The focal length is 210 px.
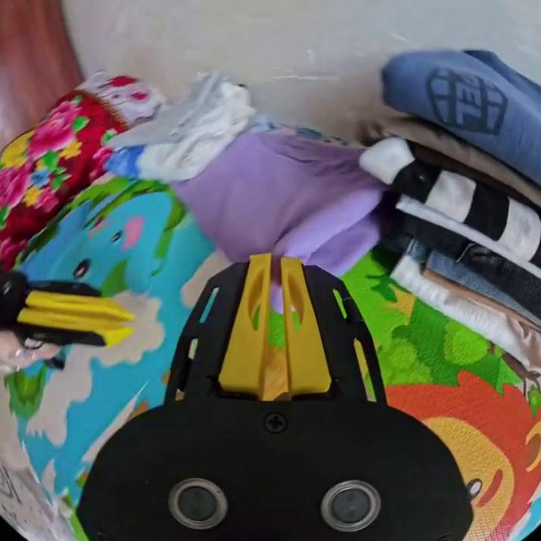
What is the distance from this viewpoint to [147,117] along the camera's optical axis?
636mm

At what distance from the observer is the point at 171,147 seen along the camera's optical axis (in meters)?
0.387

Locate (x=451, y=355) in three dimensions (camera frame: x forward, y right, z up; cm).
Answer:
(19.5, 22.1, -10.9)

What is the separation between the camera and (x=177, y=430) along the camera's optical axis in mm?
44

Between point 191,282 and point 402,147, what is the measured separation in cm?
31.7

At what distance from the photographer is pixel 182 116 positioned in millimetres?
385

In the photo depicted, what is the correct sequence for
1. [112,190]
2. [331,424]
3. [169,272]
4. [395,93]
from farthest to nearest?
[112,190] → [169,272] → [395,93] → [331,424]

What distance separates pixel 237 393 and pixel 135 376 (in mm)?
261

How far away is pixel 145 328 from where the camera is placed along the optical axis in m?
0.271

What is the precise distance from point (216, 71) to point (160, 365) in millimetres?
644

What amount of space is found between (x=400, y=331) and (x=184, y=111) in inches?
23.74

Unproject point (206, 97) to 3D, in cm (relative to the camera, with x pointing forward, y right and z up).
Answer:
(39.3, -15.5, 40.7)

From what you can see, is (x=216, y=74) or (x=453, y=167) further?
(x=216, y=74)

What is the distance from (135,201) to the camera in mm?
459

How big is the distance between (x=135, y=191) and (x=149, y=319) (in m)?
0.395

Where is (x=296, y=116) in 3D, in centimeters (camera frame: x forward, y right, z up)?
(51.5, 7.2, 43.8)

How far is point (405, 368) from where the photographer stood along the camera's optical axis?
7.91 inches

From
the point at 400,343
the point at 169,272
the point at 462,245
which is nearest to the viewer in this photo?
the point at 462,245

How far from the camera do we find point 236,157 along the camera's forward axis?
0.435 metres

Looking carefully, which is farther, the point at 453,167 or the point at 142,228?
the point at 142,228

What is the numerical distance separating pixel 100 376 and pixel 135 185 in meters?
0.493

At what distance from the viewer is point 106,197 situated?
1.640 ft

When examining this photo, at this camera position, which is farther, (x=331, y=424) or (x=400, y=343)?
(x=400, y=343)
